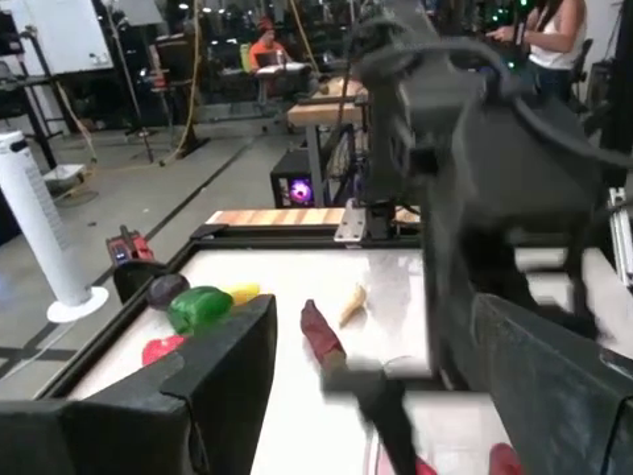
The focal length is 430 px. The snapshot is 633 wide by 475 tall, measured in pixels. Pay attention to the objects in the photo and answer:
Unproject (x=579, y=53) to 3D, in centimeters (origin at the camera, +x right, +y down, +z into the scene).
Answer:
(135.4, -94.7, 212.7)

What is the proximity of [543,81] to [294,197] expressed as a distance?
1476 mm

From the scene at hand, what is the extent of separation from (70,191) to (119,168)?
0.66 meters

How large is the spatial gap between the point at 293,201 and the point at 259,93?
8.707ft

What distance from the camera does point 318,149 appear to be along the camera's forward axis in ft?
7.20

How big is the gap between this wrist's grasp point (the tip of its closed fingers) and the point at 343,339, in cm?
48.1

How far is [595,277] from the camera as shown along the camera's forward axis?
24.47 inches

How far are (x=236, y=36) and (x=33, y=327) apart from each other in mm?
3453

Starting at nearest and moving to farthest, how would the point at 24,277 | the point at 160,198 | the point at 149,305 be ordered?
the point at 149,305 → the point at 24,277 → the point at 160,198

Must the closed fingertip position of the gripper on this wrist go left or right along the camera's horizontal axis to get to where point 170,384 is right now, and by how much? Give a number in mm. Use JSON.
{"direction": "left", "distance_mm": 36}

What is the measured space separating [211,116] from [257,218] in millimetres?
4644

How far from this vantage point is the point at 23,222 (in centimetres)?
201.5

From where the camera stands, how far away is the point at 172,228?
306.2 cm

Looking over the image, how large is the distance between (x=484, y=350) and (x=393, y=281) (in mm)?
593

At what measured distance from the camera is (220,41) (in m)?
4.45

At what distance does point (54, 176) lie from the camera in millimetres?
3996

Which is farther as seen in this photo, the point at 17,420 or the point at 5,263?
the point at 5,263

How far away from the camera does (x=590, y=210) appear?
0.19 meters

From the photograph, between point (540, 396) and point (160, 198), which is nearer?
point (540, 396)

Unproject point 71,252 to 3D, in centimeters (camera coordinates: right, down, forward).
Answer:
(-124.1, 7.7, 221.4)

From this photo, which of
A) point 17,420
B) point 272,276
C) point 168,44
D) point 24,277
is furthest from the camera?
point 168,44

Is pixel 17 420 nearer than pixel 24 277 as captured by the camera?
Yes

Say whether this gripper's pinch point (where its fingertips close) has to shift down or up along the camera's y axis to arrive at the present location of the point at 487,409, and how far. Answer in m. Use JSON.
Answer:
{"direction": "down", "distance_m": 0.162}

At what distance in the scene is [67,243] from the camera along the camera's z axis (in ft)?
7.18

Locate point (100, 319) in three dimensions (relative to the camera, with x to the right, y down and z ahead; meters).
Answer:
(-1.089, 0.418, 2.197)

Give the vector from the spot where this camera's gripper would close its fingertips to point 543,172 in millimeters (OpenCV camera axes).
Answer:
(92, -51, 87)

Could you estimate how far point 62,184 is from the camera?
3976mm
